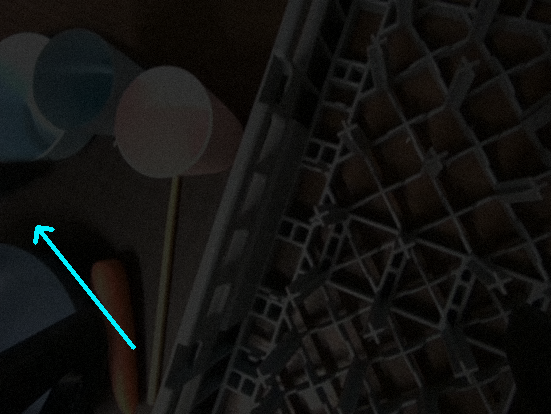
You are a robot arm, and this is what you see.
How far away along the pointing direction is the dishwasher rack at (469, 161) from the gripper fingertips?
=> 0.206 metres
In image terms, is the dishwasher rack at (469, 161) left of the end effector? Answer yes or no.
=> No
